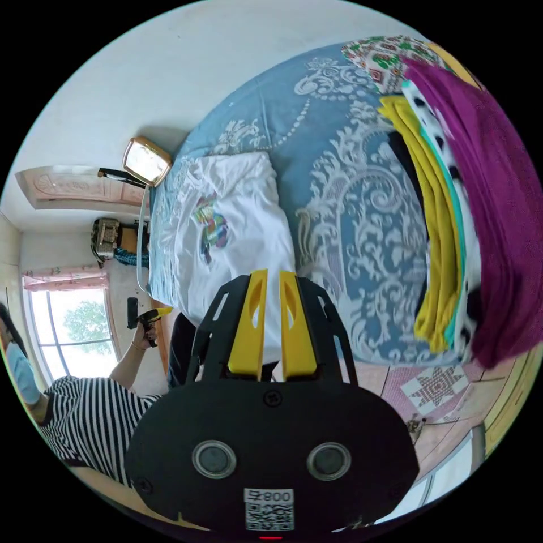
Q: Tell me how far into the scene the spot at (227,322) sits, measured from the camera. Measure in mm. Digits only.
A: 76
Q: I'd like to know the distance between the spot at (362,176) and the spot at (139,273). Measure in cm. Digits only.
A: 138.0
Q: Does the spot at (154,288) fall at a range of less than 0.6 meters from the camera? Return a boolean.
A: false
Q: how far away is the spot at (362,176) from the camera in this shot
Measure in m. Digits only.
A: 0.208
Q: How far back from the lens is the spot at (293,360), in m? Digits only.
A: 0.061
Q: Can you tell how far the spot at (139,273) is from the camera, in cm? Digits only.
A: 95.3
